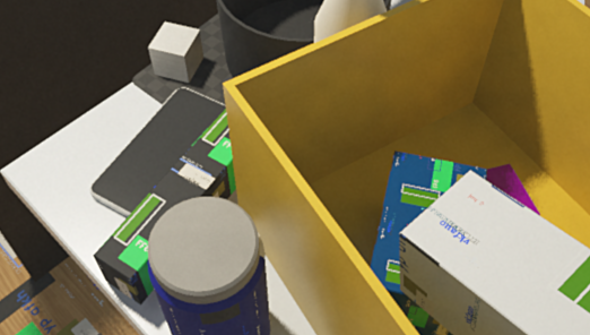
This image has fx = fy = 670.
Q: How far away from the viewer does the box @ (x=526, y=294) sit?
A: Depth: 379mm.
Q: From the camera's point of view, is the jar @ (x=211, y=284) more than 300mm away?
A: yes
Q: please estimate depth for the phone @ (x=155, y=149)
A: It's roughly 623mm from the lens.
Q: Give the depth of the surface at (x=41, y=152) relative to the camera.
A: Around 633mm.
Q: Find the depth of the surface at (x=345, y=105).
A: It's 545mm away.
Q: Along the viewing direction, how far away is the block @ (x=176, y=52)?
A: That's 654mm.
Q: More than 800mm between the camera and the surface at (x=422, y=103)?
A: no
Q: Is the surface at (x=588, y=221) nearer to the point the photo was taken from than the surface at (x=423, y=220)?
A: no
